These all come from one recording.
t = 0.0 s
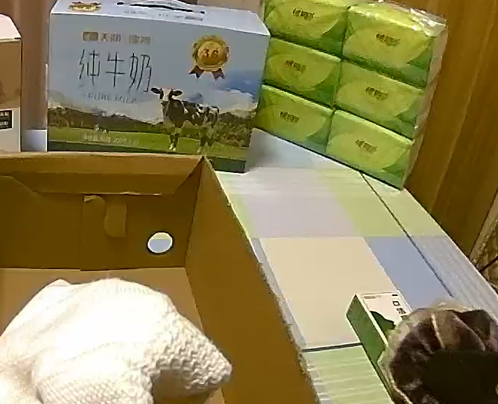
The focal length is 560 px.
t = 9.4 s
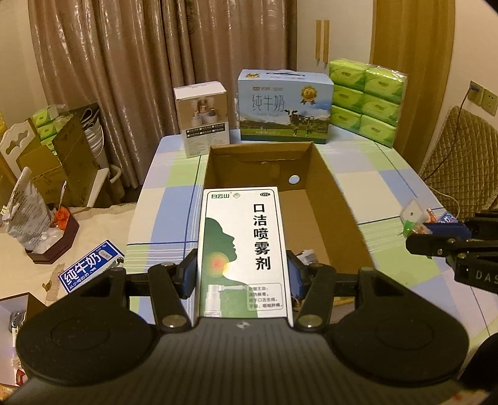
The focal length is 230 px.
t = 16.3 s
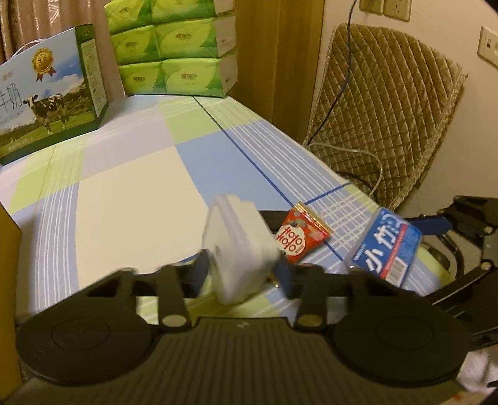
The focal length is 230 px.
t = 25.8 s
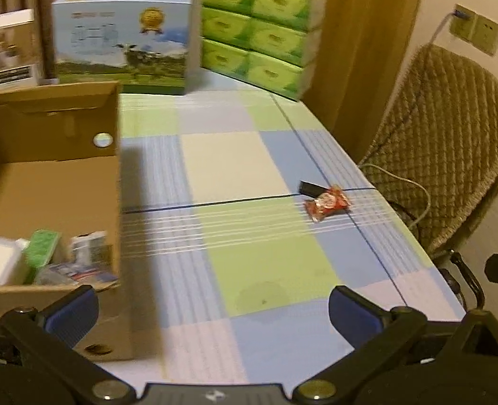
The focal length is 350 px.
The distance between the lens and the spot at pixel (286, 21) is 655 mm.
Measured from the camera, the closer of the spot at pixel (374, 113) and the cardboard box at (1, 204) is the cardboard box at (1, 204).
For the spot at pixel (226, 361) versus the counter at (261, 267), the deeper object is the counter at (261, 267).
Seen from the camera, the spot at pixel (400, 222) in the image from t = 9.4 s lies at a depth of 450 mm.
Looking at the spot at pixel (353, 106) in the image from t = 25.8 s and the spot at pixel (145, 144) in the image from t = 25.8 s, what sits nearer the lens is the spot at pixel (145, 144) in the image from t = 25.8 s.
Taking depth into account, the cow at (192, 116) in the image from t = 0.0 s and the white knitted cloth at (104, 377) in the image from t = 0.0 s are 620 mm apart.
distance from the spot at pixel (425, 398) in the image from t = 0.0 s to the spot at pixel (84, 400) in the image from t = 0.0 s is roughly 140 mm
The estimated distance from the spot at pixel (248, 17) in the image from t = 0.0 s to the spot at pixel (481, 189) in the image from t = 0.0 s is 738 mm.
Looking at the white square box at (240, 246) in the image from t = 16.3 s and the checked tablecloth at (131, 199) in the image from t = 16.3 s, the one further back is the checked tablecloth.
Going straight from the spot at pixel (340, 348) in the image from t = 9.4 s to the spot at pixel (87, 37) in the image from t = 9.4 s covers 1736 mm.
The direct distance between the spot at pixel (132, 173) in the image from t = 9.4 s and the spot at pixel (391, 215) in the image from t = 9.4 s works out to 1720 mm.
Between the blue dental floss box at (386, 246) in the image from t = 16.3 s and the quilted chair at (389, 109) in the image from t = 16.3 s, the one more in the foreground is the blue dental floss box.
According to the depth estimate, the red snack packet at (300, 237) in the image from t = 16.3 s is 185 mm from the camera.
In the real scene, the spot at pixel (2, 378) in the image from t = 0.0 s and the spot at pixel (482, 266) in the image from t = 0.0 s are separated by 1177 mm, point to point.
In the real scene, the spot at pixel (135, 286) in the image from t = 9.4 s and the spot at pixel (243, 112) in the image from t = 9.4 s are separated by 636 mm, point to point.
